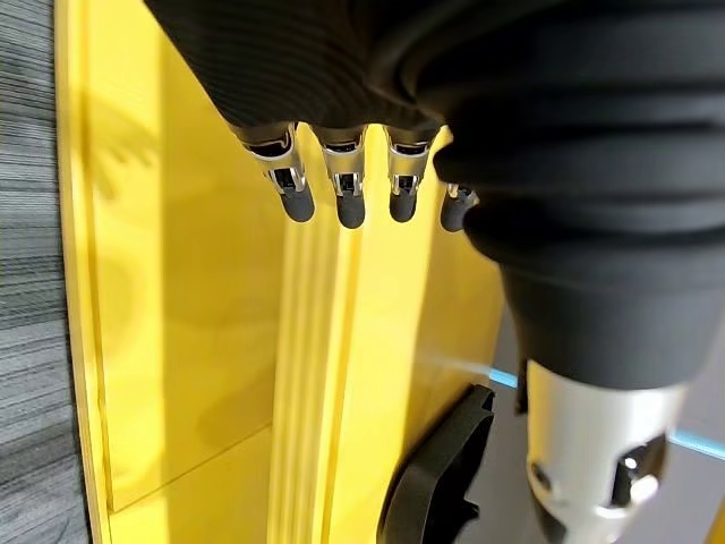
Q1. Guess how far the spot at pixel (313, 115) is from the lens. [cm]
A1. 8.7 cm

Q2. distance camera the spot at pixel (40, 371)
[cm]
A2. 53.0 cm

Q3. Which of these is closer to the viewer: the spot at pixel (141, 92) or the spot at pixel (186, 333)?
A3. The spot at pixel (141, 92)

Q4. How far is the spot at pixel (313, 115) located from the spot at pixel (186, 333) in cm?
A4. 49.4 cm

Q5. what is distance of the spot at pixel (211, 240) to the camera
[cm]
A5. 50.8 cm

